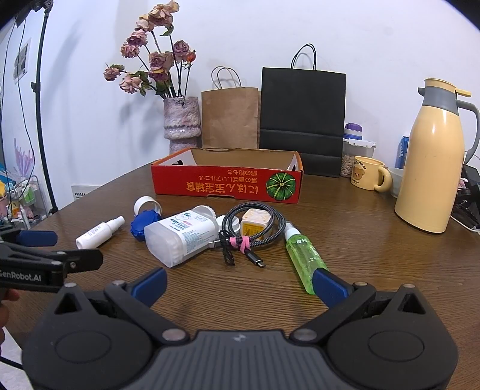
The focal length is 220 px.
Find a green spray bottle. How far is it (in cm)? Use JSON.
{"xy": [305, 257], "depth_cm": 24.5}
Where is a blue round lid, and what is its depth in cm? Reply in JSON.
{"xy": [147, 217], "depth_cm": 32.6}
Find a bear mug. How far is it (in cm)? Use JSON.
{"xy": [369, 172], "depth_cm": 52.7}
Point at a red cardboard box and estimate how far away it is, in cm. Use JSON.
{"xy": [262, 175], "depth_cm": 43.0}
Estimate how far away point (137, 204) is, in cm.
35.5
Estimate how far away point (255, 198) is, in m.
0.458
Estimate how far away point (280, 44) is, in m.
0.588
